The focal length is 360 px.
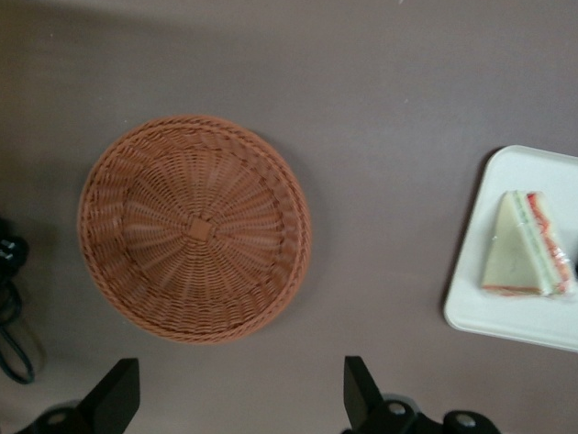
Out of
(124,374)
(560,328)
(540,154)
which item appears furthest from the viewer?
(560,328)

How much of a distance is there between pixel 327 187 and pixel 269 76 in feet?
0.537

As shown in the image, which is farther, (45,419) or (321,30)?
(321,30)

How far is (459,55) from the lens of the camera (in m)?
0.454

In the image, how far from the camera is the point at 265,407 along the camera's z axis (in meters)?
0.552

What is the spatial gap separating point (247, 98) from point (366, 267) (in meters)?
0.284

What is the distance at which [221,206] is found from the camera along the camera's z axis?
0.476m

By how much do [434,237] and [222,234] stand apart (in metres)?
0.296

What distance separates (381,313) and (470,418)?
0.442m

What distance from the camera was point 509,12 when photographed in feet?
1.458

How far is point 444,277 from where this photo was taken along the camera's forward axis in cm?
50.9

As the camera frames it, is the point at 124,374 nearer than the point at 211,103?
Yes

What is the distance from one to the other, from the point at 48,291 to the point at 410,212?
53.7 cm

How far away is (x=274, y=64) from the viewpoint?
45.9 cm

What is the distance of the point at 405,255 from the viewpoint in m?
0.504

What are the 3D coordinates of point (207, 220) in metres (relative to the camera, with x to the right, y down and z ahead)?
(-0.109, 0.005, 0.481)

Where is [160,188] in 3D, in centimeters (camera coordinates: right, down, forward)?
(-17.1, -3.8, 47.4)

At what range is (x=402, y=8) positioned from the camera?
17.54 inches

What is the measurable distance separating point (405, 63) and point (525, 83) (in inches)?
6.29

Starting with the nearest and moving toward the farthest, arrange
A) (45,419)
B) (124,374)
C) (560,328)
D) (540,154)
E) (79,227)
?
(45,419), (124,374), (79,227), (540,154), (560,328)

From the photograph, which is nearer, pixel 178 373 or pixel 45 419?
pixel 45 419

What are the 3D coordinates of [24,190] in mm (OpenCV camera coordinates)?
(-368, -37, 495)

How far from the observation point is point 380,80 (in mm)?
461
